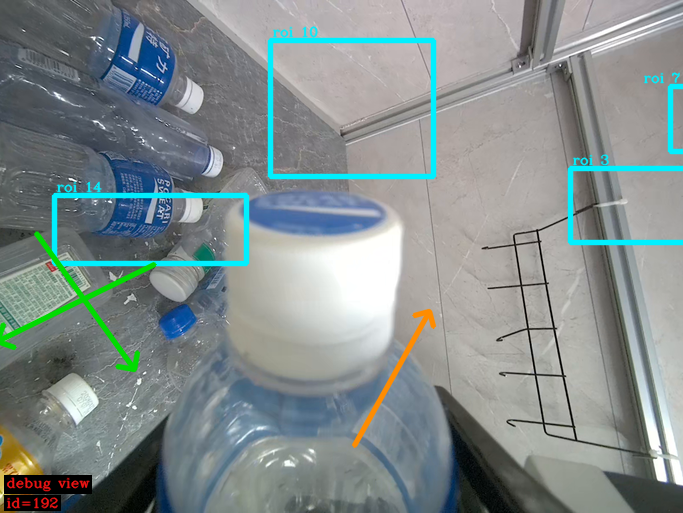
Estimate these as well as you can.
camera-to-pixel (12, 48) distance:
162 mm.
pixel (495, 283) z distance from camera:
617 mm.
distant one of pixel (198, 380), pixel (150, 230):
Pixel (150, 230).
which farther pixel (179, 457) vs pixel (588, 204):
Pixel (588, 204).
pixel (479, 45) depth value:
535 mm.
